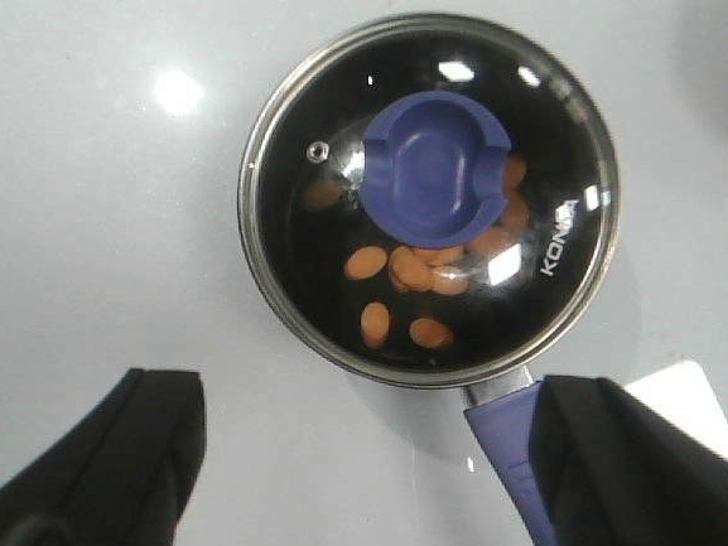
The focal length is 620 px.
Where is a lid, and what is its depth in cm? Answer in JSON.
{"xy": [428, 179], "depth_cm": 23.8}
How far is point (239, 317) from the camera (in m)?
0.367
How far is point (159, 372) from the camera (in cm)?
10.1
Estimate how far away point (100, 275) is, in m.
0.372
